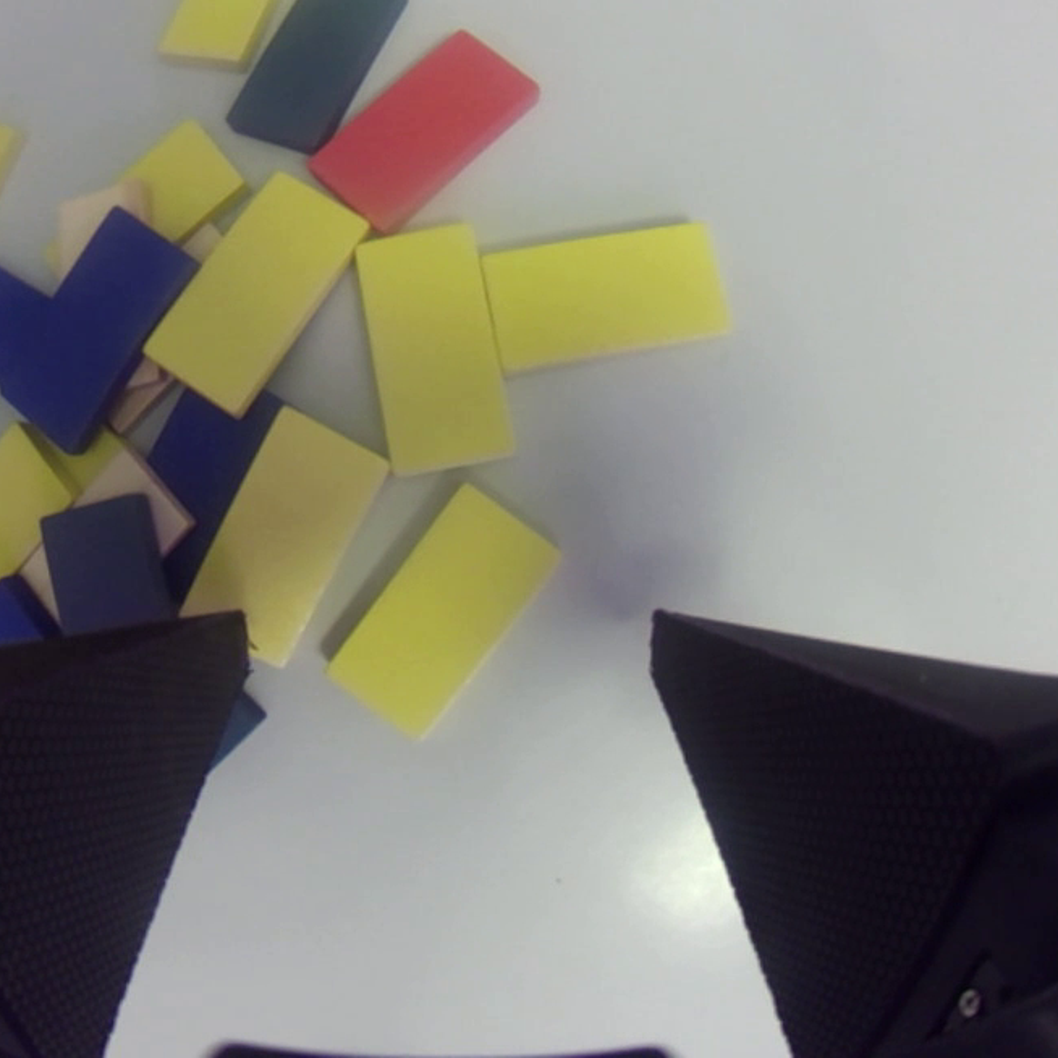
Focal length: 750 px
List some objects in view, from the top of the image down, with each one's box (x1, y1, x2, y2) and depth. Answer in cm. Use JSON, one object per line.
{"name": "red rectangular block", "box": [309, 31, 539, 233], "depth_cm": 12.8}
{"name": "yellow rectangular block", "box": [125, 120, 246, 241], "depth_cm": 13.1}
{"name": "yellow rectangular block", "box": [144, 173, 369, 416], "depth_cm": 12.4}
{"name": "yellow rectangular block", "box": [50, 178, 150, 278], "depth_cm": 12.6}
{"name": "dark blue rectangular block", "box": [0, 209, 197, 453], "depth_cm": 12.0}
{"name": "yellow rectangular block", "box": [482, 223, 730, 374], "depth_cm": 12.5}
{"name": "yellow rectangular block", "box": [356, 225, 514, 476], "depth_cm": 12.5}
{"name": "dark blue rectangular block", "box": [149, 391, 281, 602], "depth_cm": 12.6}
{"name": "yellow rectangular block", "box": [183, 408, 388, 667], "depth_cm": 12.2}
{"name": "yellow rectangular block", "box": [328, 485, 558, 739], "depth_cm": 12.4}
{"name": "dark blue rectangular block", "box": [40, 495, 176, 634], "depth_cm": 11.6}

